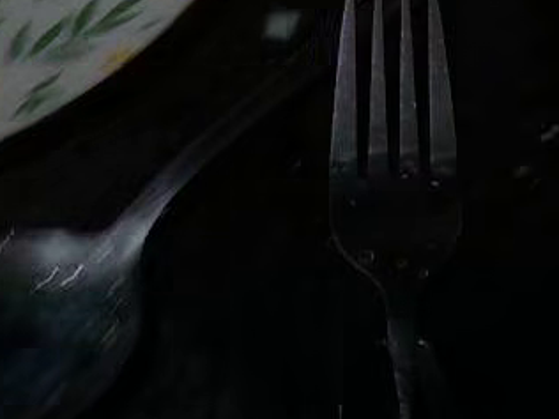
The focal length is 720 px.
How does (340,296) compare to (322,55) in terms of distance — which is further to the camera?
(322,55)

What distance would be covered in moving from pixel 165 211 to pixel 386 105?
0.146 feet

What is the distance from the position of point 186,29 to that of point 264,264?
0.199ft

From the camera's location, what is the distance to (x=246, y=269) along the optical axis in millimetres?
126

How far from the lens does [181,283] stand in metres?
0.126

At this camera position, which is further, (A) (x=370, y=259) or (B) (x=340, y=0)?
(B) (x=340, y=0)

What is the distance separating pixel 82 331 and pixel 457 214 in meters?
0.066

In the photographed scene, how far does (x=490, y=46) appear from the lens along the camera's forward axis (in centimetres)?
14.7

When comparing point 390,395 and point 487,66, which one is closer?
point 390,395

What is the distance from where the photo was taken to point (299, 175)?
134 millimetres

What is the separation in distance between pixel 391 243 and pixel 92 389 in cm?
5.4

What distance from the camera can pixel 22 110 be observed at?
0.144m

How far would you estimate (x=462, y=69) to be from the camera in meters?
0.143

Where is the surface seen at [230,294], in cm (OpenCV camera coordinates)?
(-0.8, 1.4, 12.4)

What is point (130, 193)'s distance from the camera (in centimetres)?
13.7

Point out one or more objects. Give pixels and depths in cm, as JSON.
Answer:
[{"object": "fork", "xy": [391, 175], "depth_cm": 11.5}]

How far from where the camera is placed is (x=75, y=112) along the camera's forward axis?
0.492ft

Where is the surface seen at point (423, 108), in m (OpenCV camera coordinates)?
(0.025, -0.018, 0.125)
